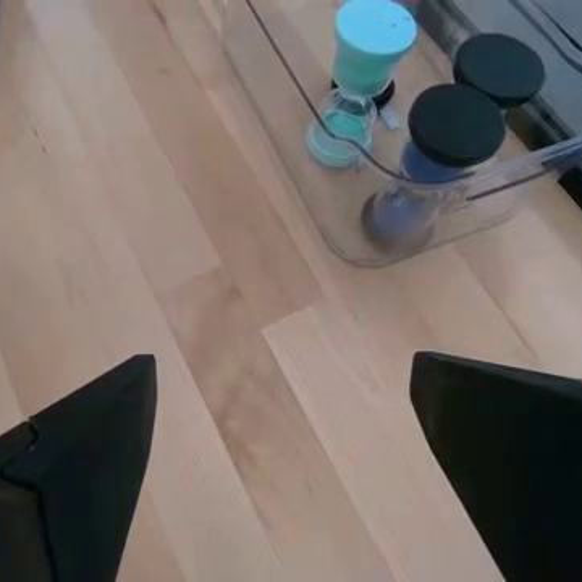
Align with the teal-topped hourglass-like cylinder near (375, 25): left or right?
Right
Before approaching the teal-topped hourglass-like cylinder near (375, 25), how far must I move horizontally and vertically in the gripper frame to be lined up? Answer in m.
0.061 metres to the right, then 0.090 metres up
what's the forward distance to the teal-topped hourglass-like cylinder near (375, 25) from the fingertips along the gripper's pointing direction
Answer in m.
Approx. 0.216 metres
